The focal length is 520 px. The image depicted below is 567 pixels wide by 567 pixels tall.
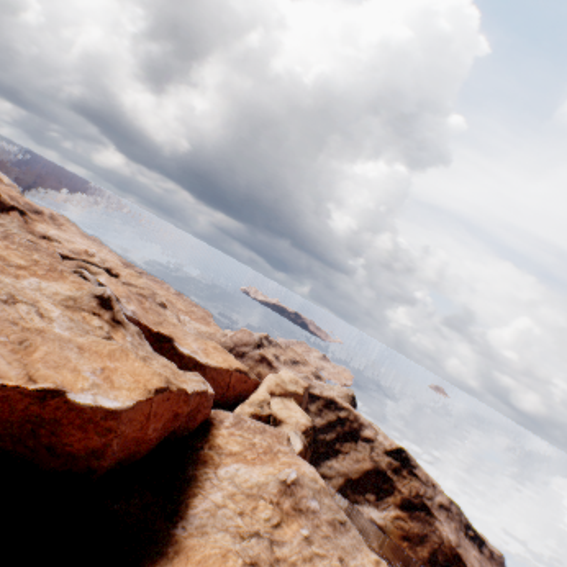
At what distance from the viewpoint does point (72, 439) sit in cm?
3551

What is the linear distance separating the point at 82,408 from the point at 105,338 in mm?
15223

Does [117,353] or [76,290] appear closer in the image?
[117,353]

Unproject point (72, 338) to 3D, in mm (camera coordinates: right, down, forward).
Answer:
(-16926, 4288, 41834)

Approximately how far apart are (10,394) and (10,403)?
1.34 meters

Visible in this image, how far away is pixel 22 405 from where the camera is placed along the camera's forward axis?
3230 centimetres

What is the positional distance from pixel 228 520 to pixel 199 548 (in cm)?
504

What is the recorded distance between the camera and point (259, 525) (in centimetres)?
4425

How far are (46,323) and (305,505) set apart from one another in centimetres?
2678

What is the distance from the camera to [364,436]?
80496 mm

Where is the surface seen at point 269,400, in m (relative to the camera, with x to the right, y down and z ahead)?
(-2.00, 15.05, 70.18)

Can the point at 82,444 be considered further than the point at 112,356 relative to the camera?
No

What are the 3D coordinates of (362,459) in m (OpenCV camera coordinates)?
(11.20, 24.98, 78.59)

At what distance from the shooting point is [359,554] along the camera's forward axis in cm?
4597

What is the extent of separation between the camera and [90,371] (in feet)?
126

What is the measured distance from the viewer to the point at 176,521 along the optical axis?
41.2 m

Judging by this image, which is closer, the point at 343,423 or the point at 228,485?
the point at 228,485

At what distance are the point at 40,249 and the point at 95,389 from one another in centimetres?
3062

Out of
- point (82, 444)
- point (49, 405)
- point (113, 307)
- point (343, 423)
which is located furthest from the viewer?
point (343, 423)

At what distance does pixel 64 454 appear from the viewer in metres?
36.5

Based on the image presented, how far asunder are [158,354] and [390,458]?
125ft

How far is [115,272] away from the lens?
257ft

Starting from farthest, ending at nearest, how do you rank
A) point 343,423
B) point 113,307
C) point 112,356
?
point 343,423 → point 113,307 → point 112,356
